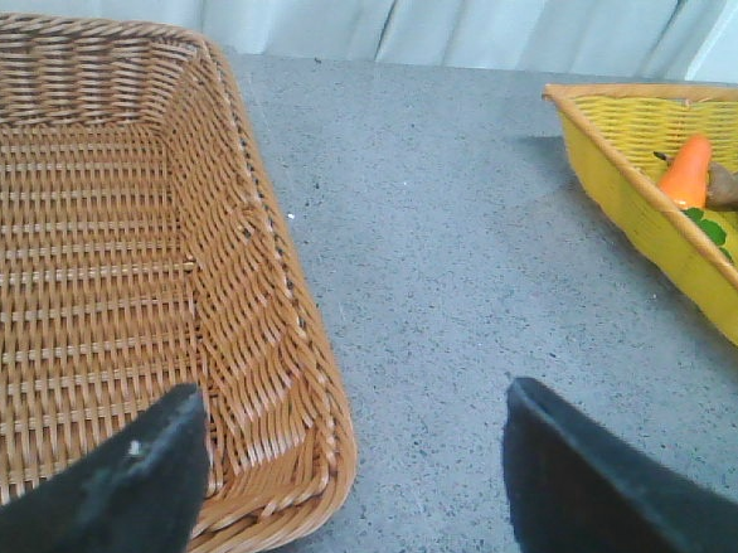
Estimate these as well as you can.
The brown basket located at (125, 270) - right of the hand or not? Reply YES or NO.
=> NO
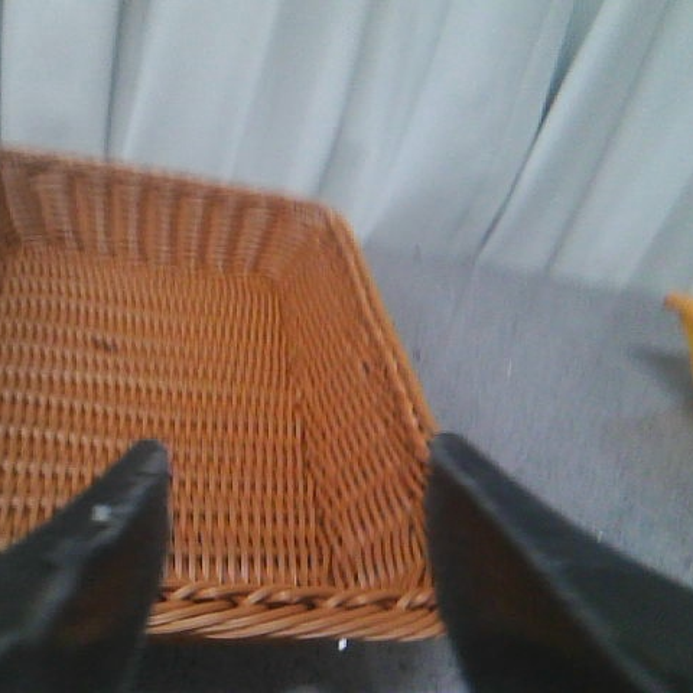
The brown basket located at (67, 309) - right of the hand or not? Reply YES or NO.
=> NO
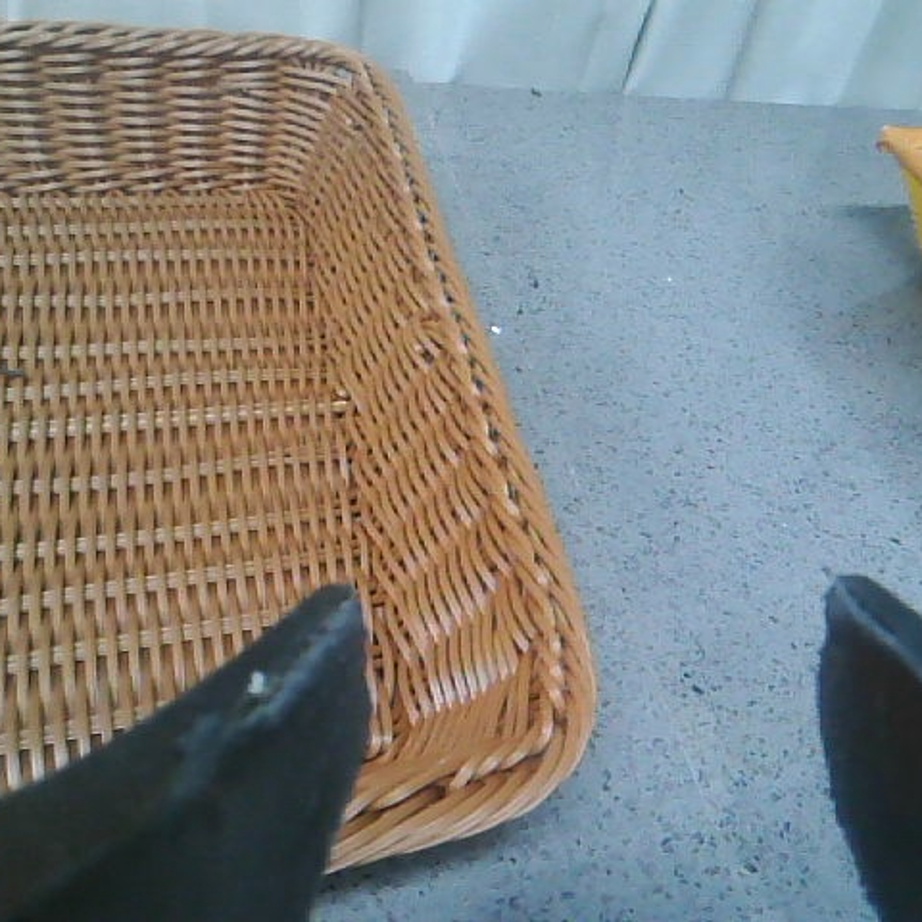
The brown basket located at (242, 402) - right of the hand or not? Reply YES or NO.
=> NO
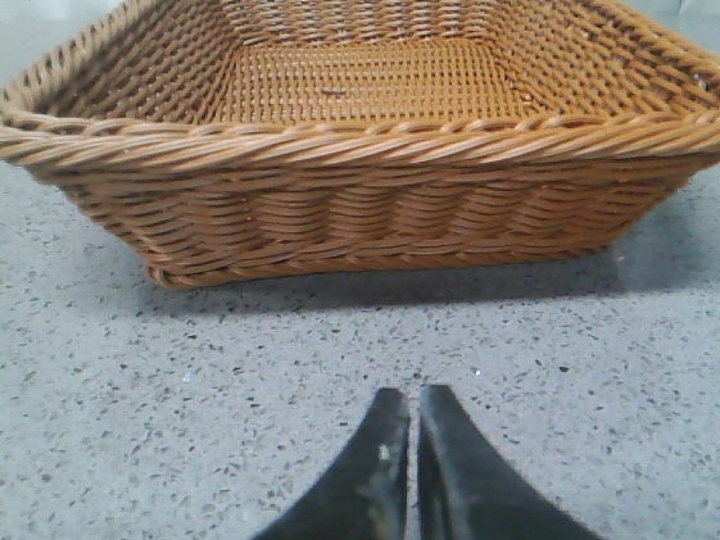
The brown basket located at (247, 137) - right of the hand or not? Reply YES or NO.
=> NO
